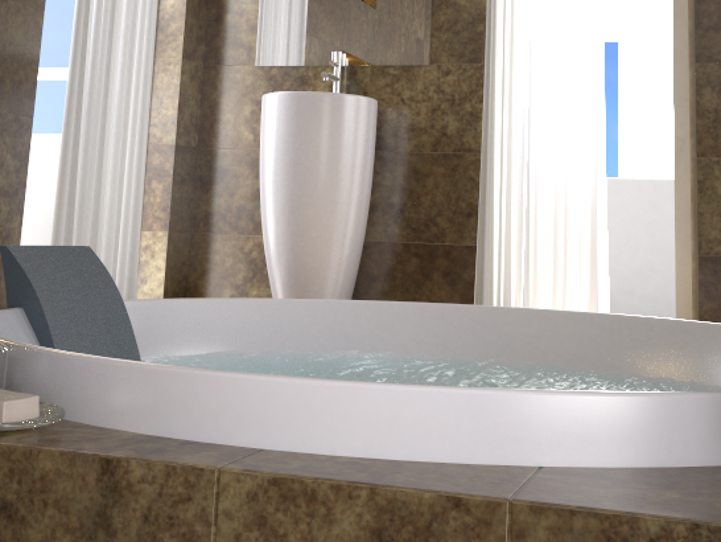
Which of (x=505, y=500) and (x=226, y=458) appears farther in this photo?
(x=226, y=458)

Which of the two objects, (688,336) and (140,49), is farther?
(140,49)

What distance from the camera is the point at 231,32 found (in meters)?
4.87

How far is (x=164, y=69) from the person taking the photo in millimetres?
4753

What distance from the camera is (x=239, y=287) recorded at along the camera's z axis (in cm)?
487

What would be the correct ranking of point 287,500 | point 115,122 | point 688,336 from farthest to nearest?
1. point 115,122
2. point 688,336
3. point 287,500

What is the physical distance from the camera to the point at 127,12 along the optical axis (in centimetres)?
420

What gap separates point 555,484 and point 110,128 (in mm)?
3120

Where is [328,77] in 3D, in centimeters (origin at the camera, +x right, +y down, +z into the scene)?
(-13, -76, 456)

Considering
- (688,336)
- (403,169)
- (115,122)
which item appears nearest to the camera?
(688,336)

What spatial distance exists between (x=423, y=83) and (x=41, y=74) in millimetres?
1625

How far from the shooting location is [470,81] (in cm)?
454

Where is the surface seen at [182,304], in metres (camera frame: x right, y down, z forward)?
(-0.44, 0.08, 2.93)

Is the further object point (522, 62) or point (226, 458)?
point (522, 62)

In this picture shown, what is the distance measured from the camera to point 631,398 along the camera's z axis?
147 cm

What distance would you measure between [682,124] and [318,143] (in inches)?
55.4

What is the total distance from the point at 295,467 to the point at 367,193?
122 inches

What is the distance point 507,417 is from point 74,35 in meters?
2.88

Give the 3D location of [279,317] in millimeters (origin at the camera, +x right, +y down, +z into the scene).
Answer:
(-209, 113, 3071)

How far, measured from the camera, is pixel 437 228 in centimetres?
460

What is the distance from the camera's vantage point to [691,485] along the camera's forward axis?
1.38m

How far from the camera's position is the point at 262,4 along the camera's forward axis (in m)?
4.82

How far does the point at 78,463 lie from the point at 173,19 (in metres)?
3.56
